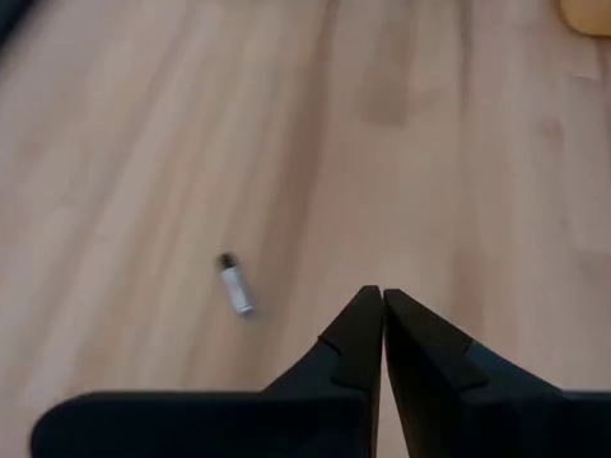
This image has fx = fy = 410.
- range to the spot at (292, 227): 0.301 meters.
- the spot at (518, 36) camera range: 0.399 meters.
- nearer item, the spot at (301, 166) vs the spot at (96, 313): The spot at (96, 313).
